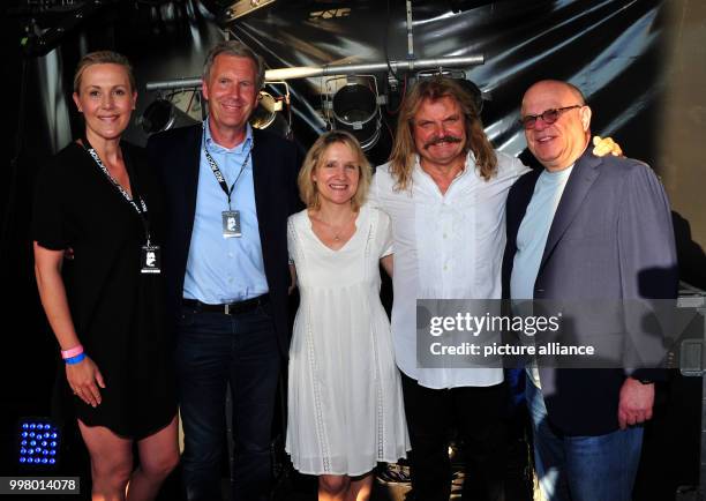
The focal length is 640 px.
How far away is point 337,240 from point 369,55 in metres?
1.54

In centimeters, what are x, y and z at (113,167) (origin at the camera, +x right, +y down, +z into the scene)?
(-78, -27, 207)

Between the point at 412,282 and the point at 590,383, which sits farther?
the point at 412,282

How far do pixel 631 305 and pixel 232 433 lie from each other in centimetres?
166

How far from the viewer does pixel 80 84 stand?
2.02 meters

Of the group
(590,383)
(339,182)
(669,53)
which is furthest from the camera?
(669,53)

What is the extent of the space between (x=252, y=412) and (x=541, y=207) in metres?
1.30

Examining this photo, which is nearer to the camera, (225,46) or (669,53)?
(225,46)

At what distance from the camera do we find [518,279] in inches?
85.4

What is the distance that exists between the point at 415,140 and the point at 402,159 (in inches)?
3.8

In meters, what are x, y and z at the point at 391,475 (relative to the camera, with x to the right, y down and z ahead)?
(0.19, 1.12, 3.19)

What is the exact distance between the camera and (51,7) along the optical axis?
10.8ft

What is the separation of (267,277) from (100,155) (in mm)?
690

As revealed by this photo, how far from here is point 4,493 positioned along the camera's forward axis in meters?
2.84

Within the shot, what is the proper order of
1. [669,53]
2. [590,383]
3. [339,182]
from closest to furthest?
[590,383], [339,182], [669,53]

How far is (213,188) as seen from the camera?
2.28 metres

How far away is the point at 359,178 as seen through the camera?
2379 millimetres

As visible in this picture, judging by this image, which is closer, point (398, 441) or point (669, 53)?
point (398, 441)

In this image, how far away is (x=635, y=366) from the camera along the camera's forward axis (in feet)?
6.05

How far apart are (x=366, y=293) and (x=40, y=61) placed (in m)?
2.39

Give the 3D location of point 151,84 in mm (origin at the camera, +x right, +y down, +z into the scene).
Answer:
(-1083, -891, 3445)

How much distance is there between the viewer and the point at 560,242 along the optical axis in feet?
6.37

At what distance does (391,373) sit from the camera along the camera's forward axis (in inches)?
91.0
